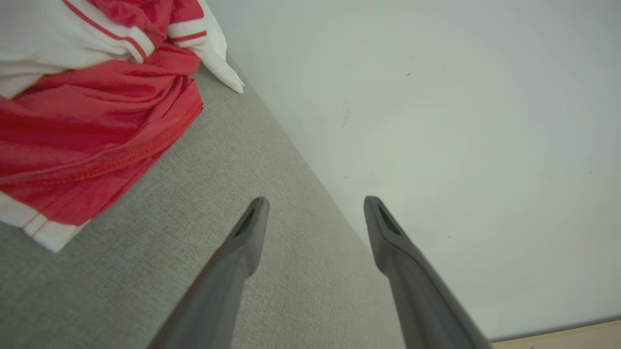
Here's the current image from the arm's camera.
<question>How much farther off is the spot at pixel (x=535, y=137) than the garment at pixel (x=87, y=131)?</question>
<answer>46.5 cm</answer>
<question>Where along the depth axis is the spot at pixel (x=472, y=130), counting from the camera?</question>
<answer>58.8 cm</answer>
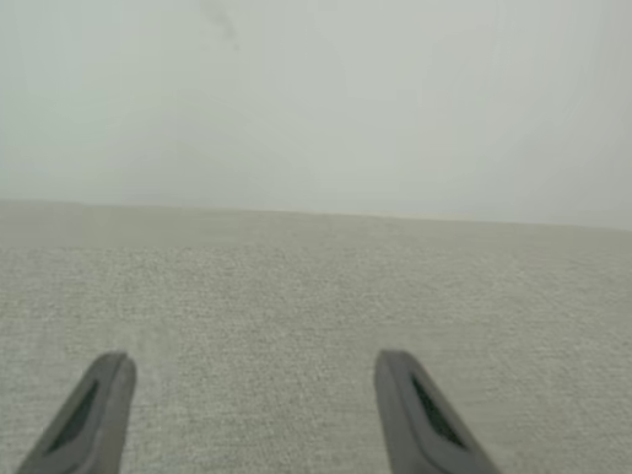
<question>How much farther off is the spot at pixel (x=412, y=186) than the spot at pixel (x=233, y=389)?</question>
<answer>42.8 cm</answer>
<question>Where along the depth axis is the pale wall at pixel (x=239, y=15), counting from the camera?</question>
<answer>51.1 cm</answer>
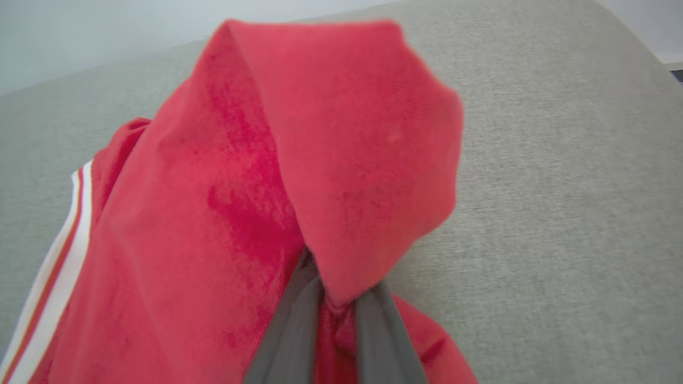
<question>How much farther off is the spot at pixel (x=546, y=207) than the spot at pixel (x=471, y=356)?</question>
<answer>2.2 cm</answer>
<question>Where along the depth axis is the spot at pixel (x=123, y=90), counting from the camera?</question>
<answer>23.0 cm</answer>
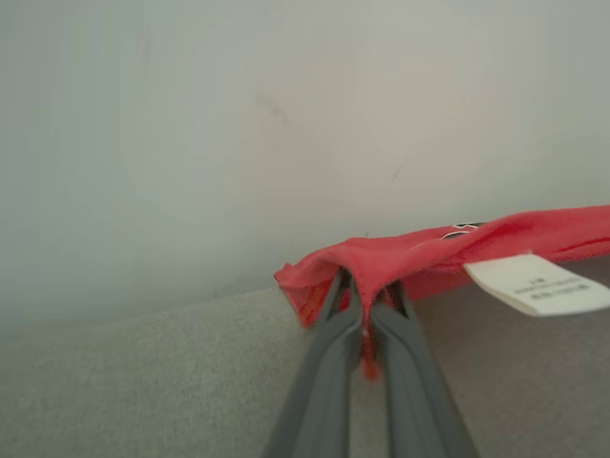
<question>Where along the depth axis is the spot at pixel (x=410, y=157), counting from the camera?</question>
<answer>39.7 cm</answer>
